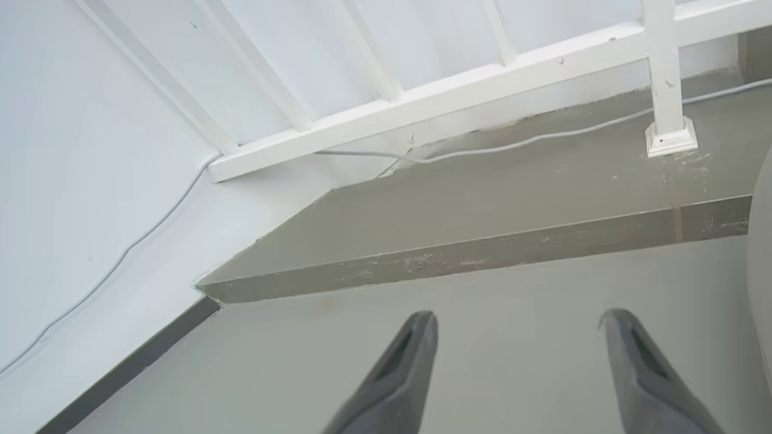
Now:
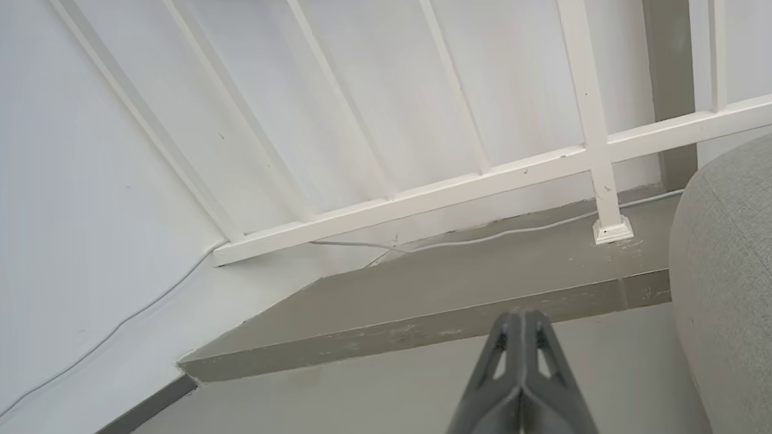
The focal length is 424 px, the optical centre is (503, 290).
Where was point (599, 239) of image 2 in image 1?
[653, 151]
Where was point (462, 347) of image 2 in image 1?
[484, 279]
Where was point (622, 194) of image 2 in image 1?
[685, 85]
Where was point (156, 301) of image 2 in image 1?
[159, 224]
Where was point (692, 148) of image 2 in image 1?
out of view
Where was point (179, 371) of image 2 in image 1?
[199, 293]
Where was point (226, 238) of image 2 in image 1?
[219, 150]
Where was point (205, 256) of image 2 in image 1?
[201, 171]
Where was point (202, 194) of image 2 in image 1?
[181, 103]
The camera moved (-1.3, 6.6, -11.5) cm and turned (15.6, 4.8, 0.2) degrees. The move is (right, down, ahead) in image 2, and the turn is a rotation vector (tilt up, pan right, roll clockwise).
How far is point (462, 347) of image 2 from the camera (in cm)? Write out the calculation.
Same point in image 1: (484, 279)
Lens distortion: small
Without the rotation = (484, 279) rotated by (-15.6, -4.8, -0.2) degrees = (447, 397)
Disparity in y = 397 - 347 = 50 px
Pixels from centre = 397 - 290 = 107 px
Depth = (focal length * move down - pixels from centre * move ahead) / disparity = (424 * 6.6 - 107 * (-11.5)) / 50 = (2798.4 - (-1230.5)) / 50 = 4028.9 / 50 = 80.6 cm
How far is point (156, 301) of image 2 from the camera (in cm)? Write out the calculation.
Same point in image 1: (159, 224)
Lens distortion: too large to triangulate
Depth by eye ≈ 89.1 cm
